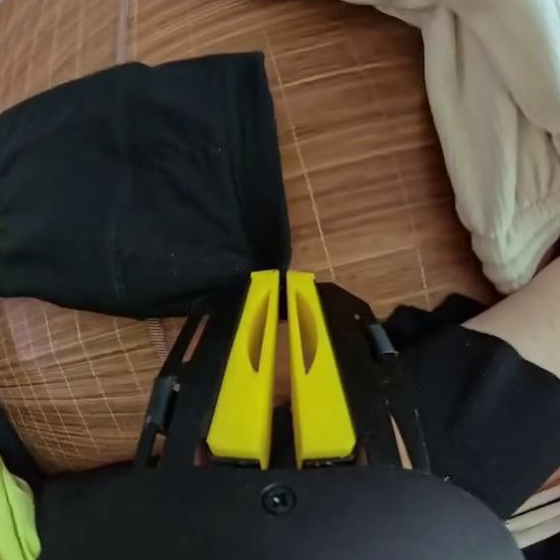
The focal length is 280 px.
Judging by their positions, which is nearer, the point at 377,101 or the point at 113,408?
the point at 377,101

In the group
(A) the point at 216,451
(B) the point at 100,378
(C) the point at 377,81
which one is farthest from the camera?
(B) the point at 100,378

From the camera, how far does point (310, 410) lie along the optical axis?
0.066 meters

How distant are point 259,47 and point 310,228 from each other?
173 millimetres

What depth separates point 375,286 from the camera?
0.667 feet

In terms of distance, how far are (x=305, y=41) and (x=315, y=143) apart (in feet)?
0.333

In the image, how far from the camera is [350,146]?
7.71 inches

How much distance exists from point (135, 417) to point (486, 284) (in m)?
0.361

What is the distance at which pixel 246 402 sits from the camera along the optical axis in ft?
0.228

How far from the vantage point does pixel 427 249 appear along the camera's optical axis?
0.194 meters

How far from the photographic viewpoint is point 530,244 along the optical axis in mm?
153

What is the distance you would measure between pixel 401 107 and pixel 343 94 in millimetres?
47

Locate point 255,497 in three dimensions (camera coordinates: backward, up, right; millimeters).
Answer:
(-44, -41, -5)

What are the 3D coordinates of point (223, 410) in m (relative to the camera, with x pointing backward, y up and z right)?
(-0.067, -0.034, -0.015)

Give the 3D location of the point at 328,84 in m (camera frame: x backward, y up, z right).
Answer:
(-0.193, 0.157, 0.038)

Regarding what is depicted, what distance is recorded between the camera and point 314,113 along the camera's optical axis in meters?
0.198

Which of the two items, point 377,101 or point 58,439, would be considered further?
point 58,439

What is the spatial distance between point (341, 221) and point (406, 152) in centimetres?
7.5

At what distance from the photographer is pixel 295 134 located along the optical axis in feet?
0.664

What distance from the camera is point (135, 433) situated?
26.3 centimetres

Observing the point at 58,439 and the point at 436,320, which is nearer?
the point at 436,320

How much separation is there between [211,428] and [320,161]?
19.4 centimetres

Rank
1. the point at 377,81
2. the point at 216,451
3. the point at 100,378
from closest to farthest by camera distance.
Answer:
the point at 216,451
the point at 377,81
the point at 100,378
